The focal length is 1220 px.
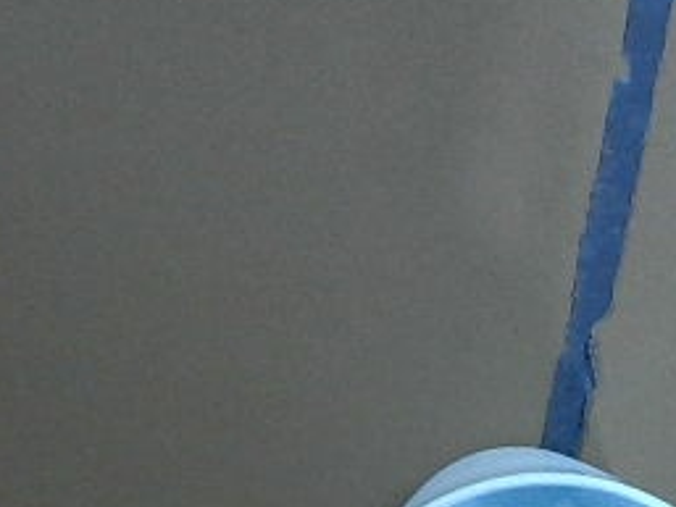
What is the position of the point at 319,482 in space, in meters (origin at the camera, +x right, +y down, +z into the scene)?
(-0.004, 0.051, 0.275)

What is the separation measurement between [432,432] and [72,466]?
81 mm

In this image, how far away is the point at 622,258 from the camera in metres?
0.267

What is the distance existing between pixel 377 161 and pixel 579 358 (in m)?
0.063

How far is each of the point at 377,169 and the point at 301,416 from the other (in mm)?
58

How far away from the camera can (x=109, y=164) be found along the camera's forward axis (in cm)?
27.7

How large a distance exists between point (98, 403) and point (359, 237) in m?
0.069

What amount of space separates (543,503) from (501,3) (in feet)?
0.363

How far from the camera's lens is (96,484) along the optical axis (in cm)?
27.9

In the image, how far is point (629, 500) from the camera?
7.46 inches

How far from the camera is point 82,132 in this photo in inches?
10.92

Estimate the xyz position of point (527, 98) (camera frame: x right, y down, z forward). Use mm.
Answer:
(42, -35, 268)

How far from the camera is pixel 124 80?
0.276 m

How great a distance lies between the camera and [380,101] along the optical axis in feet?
0.890

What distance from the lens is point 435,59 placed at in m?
0.270

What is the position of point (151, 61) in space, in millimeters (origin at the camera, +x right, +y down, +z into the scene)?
(-41, -43, 276)

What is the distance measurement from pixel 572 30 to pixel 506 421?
8.9 centimetres

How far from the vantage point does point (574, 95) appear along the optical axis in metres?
0.267
